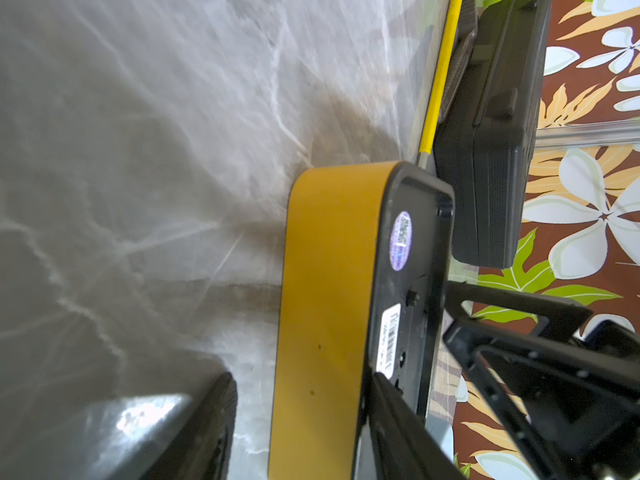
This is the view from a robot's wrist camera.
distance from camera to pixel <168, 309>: 75 mm
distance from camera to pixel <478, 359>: 135 mm
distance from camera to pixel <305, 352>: 104 mm
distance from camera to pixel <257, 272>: 101 mm
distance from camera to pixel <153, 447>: 76 mm
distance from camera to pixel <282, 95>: 100 mm
